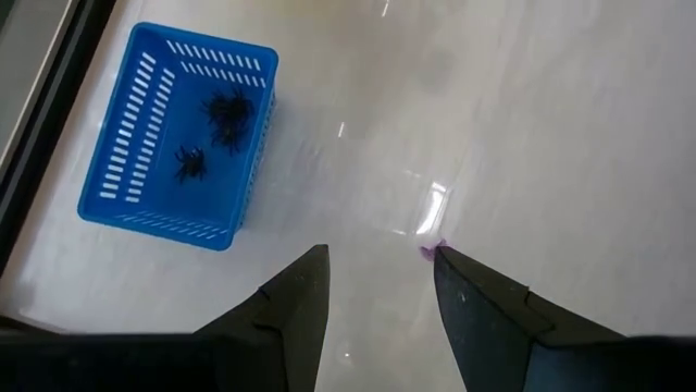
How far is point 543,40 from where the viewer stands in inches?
12.66

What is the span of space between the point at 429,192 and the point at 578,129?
0.147 metres

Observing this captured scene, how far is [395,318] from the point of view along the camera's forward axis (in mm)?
297

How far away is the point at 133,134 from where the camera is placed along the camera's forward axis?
27.9 cm

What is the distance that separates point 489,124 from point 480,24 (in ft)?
0.313

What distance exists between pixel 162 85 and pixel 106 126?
2.52 inches

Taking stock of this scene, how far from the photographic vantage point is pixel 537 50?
32.0cm

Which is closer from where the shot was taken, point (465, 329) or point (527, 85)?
point (465, 329)

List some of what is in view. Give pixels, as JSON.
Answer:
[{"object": "purple trinket", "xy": [429, 253]}]

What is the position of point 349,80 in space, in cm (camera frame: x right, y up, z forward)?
(-0.1, 10.8, 31.8)

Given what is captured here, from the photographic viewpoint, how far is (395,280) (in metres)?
0.300

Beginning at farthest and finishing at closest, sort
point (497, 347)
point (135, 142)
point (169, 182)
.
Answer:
point (169, 182), point (135, 142), point (497, 347)

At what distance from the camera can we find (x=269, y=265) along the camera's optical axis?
0.302m

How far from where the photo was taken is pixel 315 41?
12.67 inches

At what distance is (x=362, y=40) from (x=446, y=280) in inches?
11.13

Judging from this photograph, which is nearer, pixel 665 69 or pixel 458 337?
pixel 458 337

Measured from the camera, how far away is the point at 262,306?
0.221 feet

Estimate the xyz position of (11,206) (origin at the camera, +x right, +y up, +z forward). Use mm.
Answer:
(-289, -6, 296)
